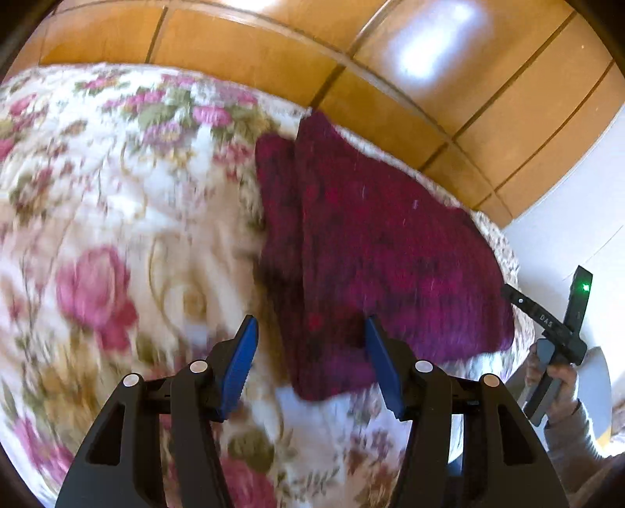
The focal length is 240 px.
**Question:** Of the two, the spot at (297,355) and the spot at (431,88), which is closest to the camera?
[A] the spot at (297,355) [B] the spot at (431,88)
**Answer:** A

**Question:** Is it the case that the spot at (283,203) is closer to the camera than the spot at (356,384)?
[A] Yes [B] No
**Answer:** B

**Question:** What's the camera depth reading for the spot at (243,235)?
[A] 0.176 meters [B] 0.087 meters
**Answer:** A

